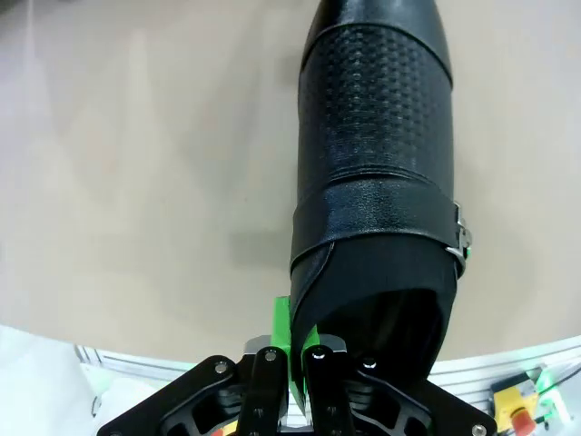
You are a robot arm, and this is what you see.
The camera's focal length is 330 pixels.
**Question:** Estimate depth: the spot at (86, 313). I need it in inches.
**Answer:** 10.5 inches

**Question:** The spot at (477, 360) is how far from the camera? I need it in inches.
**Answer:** 16.4 inches

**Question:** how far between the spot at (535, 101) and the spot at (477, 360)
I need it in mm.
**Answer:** 401 millimeters

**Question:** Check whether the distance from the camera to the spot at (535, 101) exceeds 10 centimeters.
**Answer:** yes

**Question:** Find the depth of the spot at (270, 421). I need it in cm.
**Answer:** 7.3 centimeters

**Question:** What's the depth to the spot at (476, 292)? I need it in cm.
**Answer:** 22.2 centimeters

